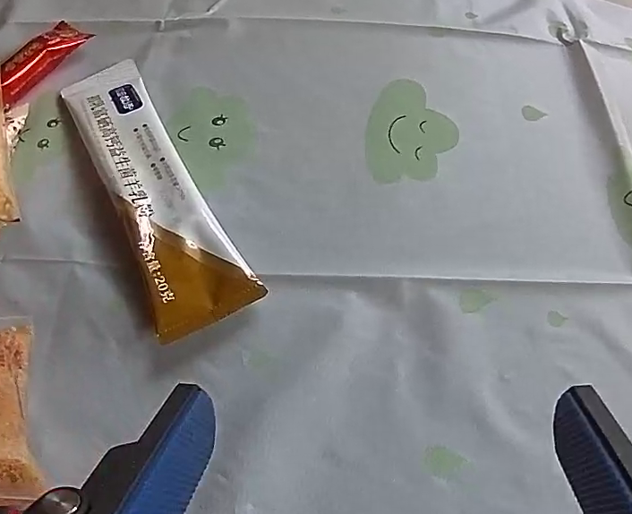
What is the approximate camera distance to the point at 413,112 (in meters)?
0.26

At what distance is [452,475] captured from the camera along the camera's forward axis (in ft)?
0.56

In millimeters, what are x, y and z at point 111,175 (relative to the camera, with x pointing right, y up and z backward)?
(-93, 35, -234)

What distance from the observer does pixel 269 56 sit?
28.5cm

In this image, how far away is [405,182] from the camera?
0.24m

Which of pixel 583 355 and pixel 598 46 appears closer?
pixel 583 355

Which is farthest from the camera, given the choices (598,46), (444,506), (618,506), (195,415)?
(598,46)

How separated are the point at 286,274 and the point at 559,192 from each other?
13.0 cm

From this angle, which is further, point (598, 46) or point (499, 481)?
point (598, 46)

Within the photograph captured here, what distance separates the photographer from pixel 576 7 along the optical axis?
316mm

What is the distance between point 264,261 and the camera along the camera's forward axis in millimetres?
219

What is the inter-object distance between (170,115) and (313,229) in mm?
101

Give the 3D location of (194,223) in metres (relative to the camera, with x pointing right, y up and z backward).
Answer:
(-0.050, 0.013, -0.221)

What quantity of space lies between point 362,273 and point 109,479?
0.477 ft

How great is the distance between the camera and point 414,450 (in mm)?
178

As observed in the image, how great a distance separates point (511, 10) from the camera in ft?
1.02

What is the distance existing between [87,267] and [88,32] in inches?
6.64

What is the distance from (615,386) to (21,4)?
422 mm

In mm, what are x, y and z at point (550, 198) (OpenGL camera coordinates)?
(106, 27, -233)

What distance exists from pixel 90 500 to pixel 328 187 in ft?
0.59

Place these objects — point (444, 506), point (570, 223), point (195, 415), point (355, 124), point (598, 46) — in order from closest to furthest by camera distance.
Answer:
point (195, 415) < point (444, 506) < point (570, 223) < point (355, 124) < point (598, 46)

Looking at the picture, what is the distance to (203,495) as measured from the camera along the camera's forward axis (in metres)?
0.17

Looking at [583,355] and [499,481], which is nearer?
[499,481]
